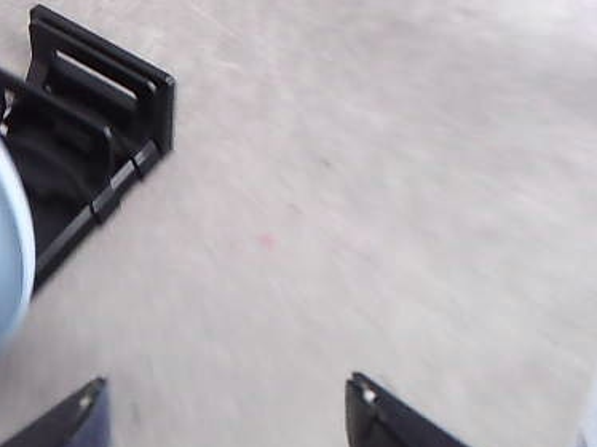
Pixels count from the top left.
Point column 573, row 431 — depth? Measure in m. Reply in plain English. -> The distance from the camera to point column 573, row 431 is 0.488 m.
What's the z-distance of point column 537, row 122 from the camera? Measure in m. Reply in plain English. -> The camera sees point column 537, row 122 at a depth of 0.637 m.
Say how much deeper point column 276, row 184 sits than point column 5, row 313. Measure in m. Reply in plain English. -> The depth gap between point column 5, row 313 and the farther point column 276, row 184 is 0.173 m.
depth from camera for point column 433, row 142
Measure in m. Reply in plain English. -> Looking through the camera, point column 433, row 142 is about 0.606 m away.
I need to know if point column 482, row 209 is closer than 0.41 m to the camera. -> No.
